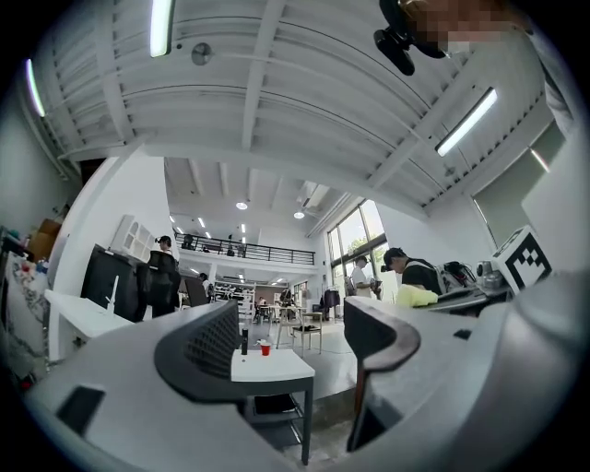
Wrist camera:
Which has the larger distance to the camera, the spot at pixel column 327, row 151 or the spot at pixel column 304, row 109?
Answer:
the spot at pixel column 327, row 151
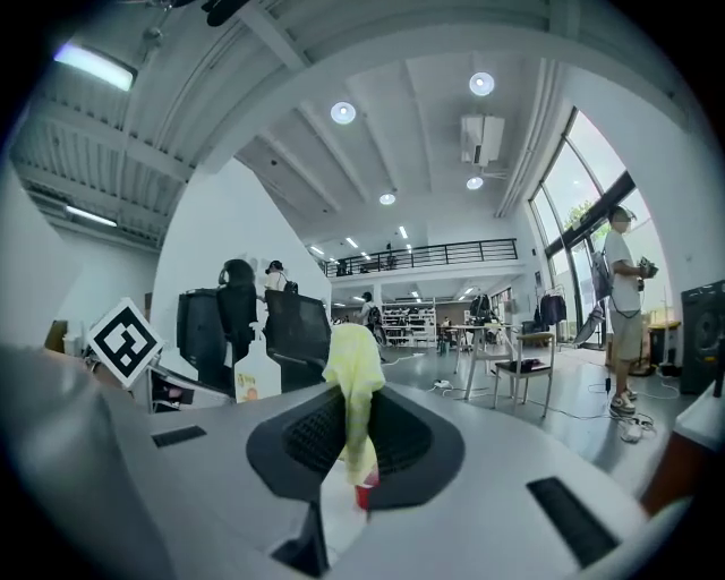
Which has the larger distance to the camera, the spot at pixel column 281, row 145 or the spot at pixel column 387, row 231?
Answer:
the spot at pixel column 387, row 231
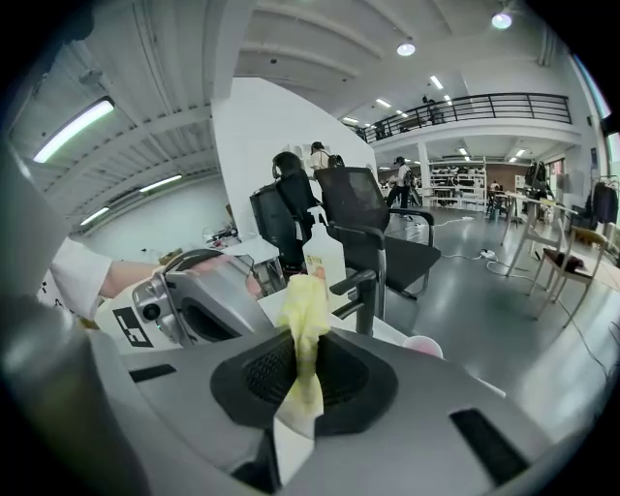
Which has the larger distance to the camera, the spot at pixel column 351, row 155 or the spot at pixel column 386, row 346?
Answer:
the spot at pixel column 351, row 155
